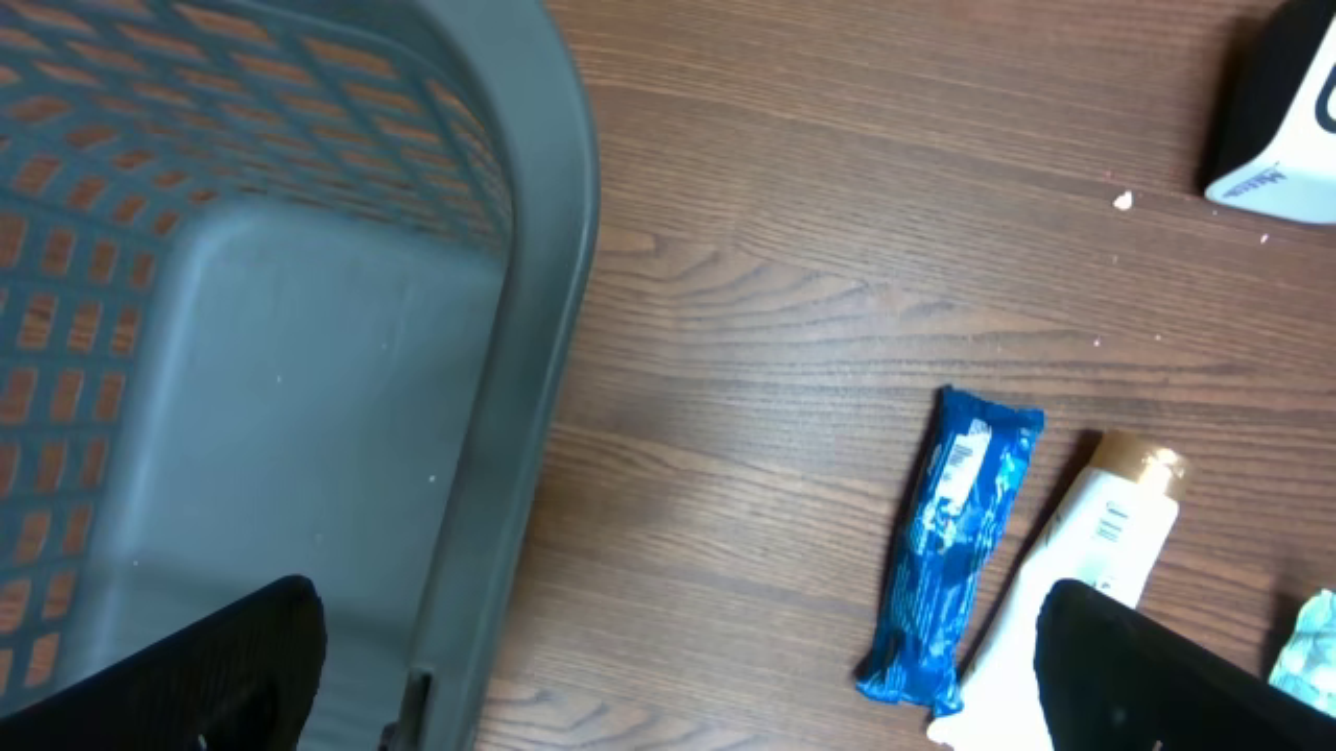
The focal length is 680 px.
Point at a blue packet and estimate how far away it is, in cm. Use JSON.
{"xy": [986, 439], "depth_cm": 38.4}
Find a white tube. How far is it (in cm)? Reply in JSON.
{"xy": [1101, 541], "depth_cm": 37.3}
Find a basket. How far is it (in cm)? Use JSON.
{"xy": [299, 167], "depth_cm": 32.8}
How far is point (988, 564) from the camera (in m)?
0.41
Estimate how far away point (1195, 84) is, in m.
0.41
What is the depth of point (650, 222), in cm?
41.5
